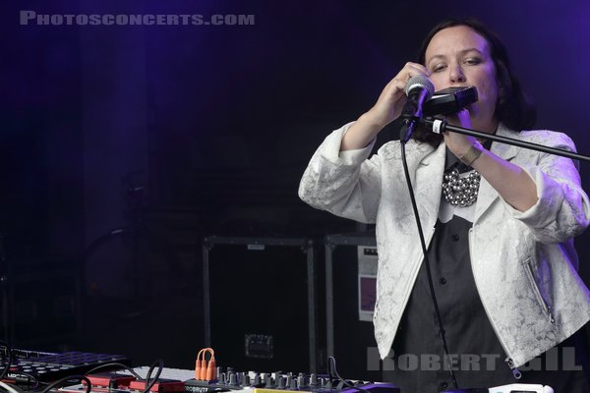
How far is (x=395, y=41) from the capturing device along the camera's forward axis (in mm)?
10867

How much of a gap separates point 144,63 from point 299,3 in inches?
45.4

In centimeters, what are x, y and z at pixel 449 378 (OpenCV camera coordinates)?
(34, 40, 445)

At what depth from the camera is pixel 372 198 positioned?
481 cm

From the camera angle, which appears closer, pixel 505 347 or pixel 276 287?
pixel 505 347

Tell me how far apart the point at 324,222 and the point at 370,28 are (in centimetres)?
122

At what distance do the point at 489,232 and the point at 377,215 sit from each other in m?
0.48

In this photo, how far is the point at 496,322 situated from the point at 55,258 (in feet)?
25.4

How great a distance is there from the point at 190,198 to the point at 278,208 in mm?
618

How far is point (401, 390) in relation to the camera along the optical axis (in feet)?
15.3

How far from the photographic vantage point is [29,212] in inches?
459

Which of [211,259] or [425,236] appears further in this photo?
[211,259]

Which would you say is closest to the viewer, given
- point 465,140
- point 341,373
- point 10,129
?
point 465,140

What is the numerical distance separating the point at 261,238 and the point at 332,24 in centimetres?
208

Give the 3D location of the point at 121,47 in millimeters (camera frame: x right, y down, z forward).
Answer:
(-1052, -903, 12164)

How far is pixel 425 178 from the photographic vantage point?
464cm

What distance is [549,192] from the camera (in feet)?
13.7

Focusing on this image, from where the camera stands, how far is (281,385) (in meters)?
4.07

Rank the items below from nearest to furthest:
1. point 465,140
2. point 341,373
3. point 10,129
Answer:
point 465,140 → point 341,373 → point 10,129

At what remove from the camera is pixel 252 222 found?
12.0 m

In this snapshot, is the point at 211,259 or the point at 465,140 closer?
the point at 465,140

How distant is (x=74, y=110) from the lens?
1200 centimetres

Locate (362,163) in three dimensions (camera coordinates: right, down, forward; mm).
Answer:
(162, -79, 4824)
